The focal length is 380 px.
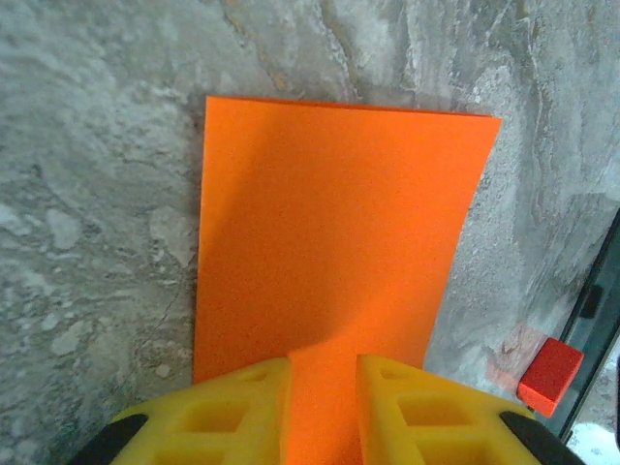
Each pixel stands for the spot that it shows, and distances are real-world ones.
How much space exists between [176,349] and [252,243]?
0.92 inches

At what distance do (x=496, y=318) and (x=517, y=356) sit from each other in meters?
0.112

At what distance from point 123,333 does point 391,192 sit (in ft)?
0.210

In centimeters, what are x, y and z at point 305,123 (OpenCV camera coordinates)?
(-0.2, -1.9, 6.8)

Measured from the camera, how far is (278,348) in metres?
0.087

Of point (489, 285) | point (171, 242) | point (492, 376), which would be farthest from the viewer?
point (492, 376)

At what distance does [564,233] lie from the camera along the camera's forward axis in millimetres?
244

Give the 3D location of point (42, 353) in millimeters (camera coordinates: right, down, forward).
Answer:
(-38, 17, 53)

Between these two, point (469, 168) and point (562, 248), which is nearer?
point (469, 168)

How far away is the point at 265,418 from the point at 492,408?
0.125 ft

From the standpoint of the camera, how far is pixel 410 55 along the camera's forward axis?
82 mm

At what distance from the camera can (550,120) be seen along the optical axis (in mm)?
154

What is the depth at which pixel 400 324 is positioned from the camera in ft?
0.408

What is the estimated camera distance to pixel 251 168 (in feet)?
0.209

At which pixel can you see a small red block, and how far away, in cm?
(550, 376), 32.9 cm

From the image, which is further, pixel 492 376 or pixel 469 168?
pixel 492 376

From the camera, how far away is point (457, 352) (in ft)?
0.596

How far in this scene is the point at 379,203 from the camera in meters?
0.091
